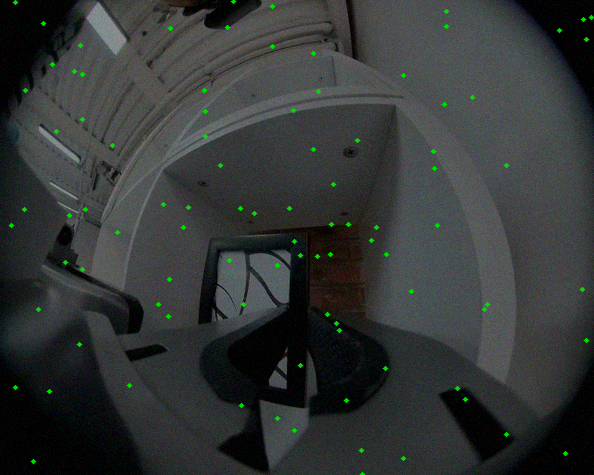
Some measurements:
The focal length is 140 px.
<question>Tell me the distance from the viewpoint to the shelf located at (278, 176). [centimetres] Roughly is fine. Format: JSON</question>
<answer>{"value_cm": 16}</answer>
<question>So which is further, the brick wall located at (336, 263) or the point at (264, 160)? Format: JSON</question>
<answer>{"value": "brick wall located at (336, 263)"}</answer>
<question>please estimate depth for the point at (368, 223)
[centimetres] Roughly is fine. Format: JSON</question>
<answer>{"value_cm": 21}</answer>
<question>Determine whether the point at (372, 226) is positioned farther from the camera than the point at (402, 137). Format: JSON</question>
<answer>{"value": true}</answer>
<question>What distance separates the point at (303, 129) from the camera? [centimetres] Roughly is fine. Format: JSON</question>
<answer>{"value_cm": 11}</answer>
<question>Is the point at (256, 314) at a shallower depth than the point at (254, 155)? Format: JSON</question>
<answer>{"value": true}</answer>
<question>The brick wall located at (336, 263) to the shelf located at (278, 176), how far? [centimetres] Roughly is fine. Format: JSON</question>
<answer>{"value_cm": 26}</answer>
